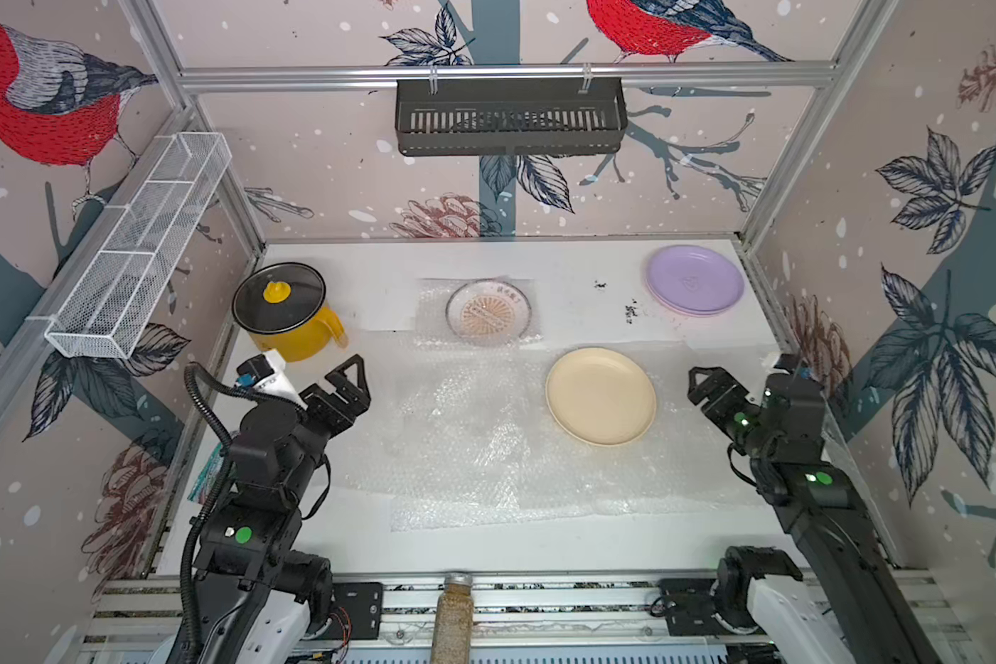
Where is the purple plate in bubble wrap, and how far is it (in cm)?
(690, 280), 113.9 cm
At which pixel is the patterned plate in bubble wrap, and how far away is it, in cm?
(478, 312), 109.0 cm
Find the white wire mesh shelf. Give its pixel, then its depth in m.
(107, 307), 0.718 m
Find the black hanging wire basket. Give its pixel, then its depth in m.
(456, 121), 1.080 m
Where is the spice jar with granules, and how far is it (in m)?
(451, 630), 0.691 m
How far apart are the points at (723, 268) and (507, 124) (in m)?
0.57
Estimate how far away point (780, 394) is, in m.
0.61
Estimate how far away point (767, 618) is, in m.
0.61
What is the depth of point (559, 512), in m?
0.83
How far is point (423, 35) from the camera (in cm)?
92.7
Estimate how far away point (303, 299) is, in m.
0.96
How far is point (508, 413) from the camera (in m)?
0.89
